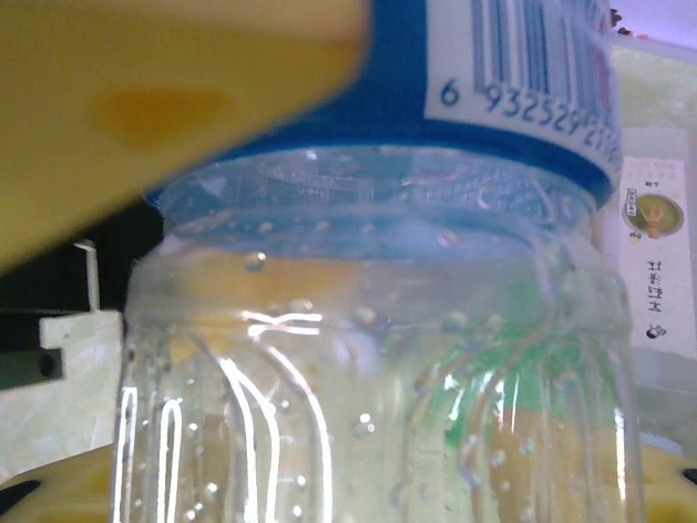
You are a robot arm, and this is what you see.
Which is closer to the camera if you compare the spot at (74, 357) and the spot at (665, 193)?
spot at (665, 193)

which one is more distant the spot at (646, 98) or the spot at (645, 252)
spot at (646, 98)

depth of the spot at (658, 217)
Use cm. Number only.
23.7

